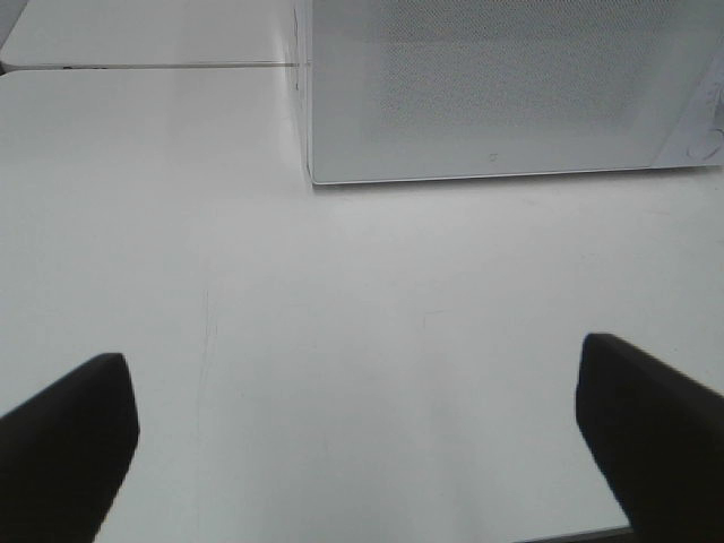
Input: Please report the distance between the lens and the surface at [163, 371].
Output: 40.9 cm
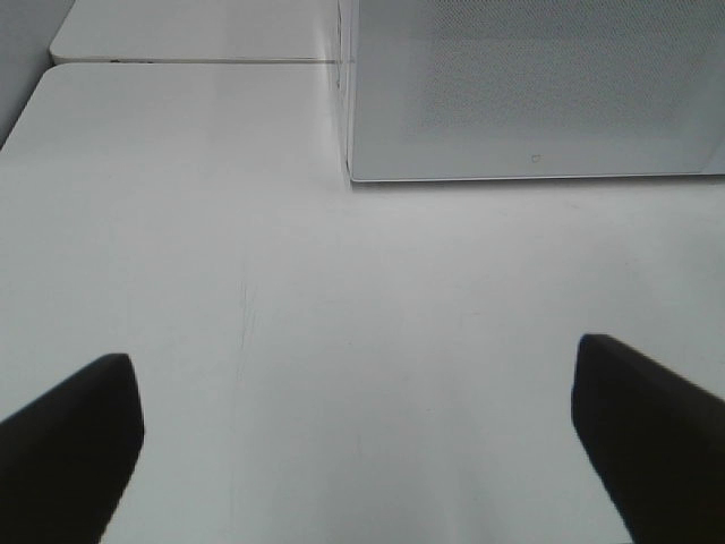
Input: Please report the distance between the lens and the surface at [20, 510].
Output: 8.0 cm
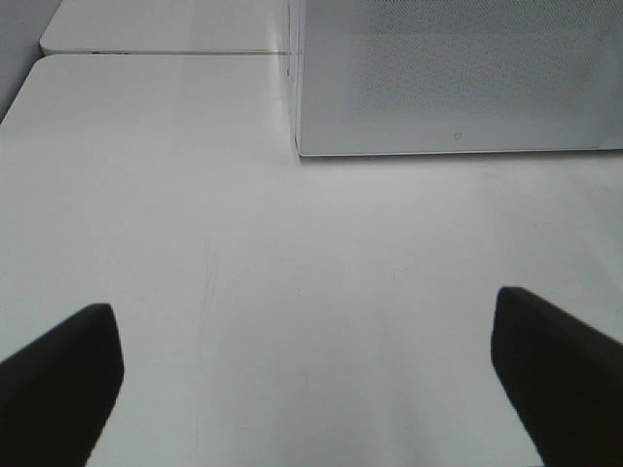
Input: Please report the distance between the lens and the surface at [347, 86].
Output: 46.4 cm
